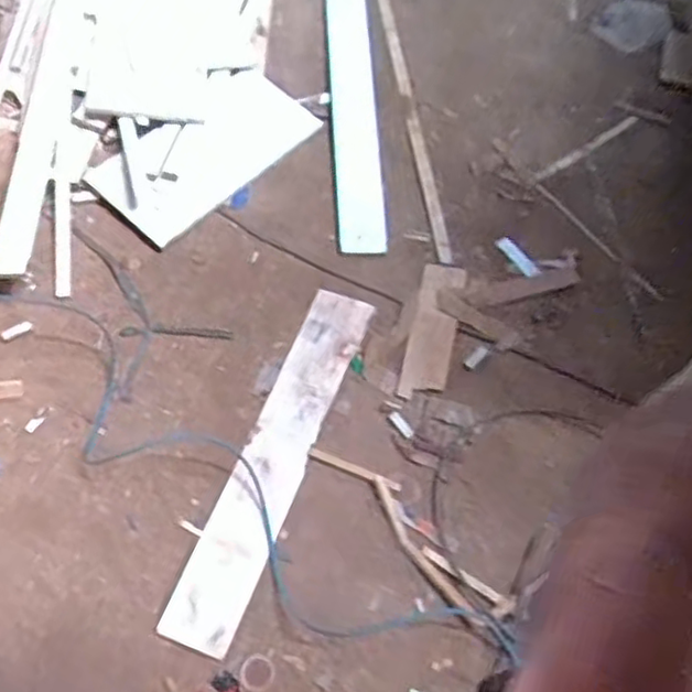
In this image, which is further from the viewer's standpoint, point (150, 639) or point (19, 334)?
point (19, 334)

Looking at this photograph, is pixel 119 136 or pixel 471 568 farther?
pixel 119 136

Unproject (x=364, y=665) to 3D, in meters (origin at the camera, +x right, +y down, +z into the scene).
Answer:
(0.037, 0.643, 1.441)

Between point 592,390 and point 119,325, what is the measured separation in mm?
1175

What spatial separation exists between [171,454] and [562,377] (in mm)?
947

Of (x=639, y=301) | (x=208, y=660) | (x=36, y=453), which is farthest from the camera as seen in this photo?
(x=639, y=301)

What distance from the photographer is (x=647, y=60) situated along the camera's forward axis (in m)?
2.53

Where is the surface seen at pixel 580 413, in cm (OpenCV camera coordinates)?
(56.0, 16.2, 170.9)

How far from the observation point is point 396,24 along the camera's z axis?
84.37 inches

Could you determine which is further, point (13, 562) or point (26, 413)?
point (26, 413)

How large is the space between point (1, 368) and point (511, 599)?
51.34 inches

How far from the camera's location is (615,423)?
1.71m

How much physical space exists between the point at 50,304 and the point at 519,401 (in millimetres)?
1188

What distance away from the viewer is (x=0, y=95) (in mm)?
2138

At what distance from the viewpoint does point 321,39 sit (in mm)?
2357

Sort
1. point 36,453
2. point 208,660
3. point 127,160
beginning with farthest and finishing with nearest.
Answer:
point 127,160, point 36,453, point 208,660

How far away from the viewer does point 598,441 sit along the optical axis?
1.67 m

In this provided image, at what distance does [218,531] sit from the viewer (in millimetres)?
1569

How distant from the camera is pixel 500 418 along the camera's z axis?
169.4 cm

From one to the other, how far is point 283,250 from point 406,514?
0.75 m

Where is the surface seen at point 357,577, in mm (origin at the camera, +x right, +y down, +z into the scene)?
(25, 501, 1542)

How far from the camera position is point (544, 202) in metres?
2.01

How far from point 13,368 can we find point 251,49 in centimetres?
120.9
